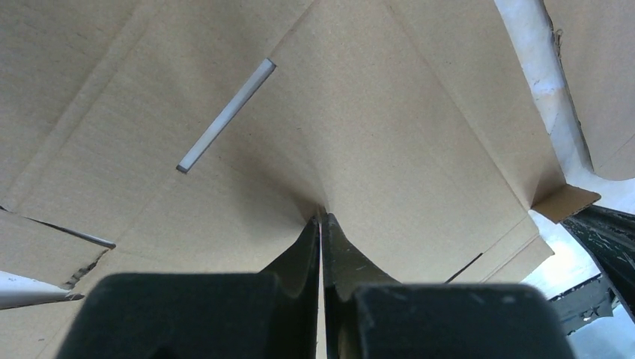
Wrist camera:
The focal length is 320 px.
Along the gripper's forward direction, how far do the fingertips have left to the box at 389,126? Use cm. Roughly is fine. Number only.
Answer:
2
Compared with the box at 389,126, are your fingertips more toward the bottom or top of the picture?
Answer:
bottom
